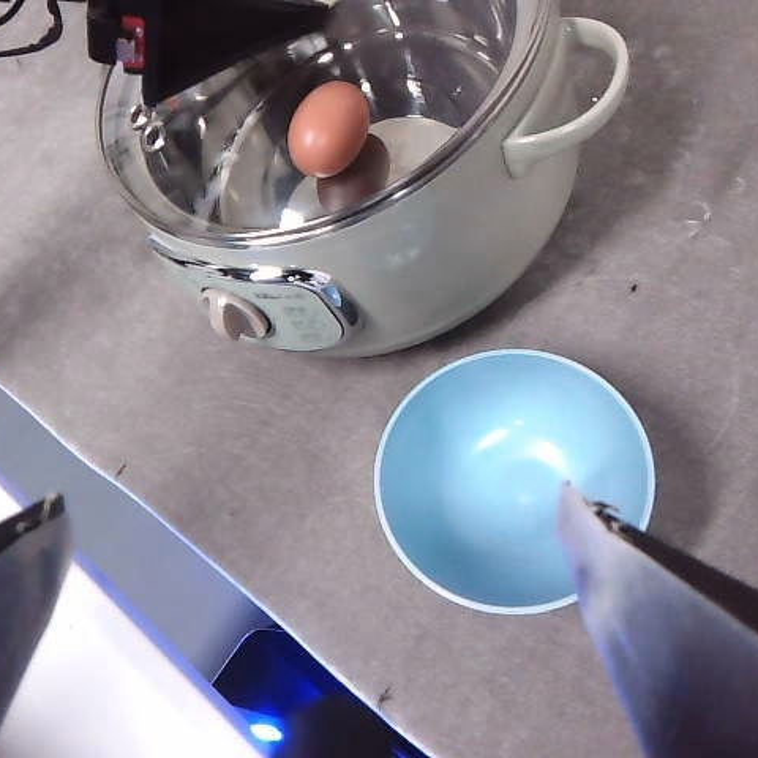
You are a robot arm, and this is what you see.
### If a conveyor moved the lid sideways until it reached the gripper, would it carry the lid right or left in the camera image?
Right

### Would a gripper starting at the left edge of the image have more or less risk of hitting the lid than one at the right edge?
More

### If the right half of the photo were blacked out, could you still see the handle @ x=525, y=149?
No

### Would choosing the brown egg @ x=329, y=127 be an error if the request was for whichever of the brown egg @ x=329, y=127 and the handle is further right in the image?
Yes

